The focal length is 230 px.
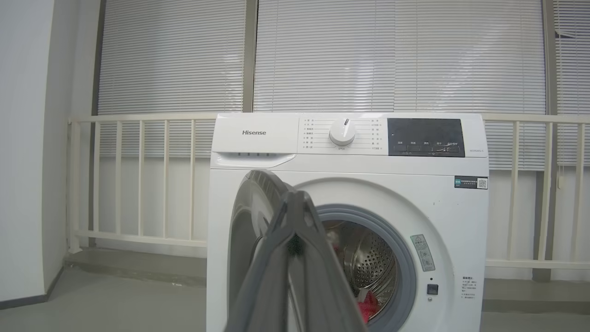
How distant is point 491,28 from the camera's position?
3.723 ft

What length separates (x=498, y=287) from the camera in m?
1.178

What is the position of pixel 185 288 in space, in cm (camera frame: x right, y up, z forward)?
(-59.3, -69.6, 120.7)

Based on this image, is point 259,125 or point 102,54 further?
point 102,54

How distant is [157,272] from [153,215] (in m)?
0.318

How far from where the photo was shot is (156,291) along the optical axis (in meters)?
1.174

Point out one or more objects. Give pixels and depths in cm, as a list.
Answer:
- cream railing (138, 175): 125.0 cm

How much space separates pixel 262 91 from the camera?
125.6 centimetres

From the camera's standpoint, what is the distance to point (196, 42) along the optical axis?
1.282 metres

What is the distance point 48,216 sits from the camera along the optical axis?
1078 mm

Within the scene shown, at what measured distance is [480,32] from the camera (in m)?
1.141

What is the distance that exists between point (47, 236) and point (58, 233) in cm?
9.3

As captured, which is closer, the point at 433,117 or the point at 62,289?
the point at 433,117

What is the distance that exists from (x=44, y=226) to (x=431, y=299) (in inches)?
64.87

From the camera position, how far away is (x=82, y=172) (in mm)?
1264

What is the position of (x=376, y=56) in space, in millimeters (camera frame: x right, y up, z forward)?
(436, 560, 1194)

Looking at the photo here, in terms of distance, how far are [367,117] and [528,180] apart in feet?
4.757
